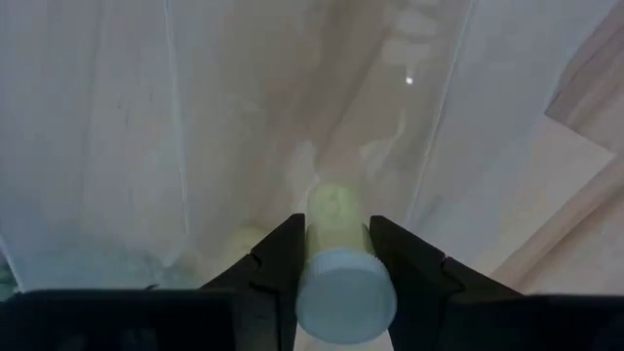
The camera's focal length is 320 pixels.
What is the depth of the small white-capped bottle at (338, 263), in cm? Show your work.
True span ≈ 2.0 cm
Edge pixels: (305, 260), (386, 269)
Span in the image = √((386 - 305)² + (269 - 260)²) = 81 px
Distance from the camera = focal length · true span / span in the image = 320 · 2.0 / 81 = 7.9 cm
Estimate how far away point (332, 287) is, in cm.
7.4
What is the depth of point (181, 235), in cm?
16.9
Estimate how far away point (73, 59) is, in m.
0.131
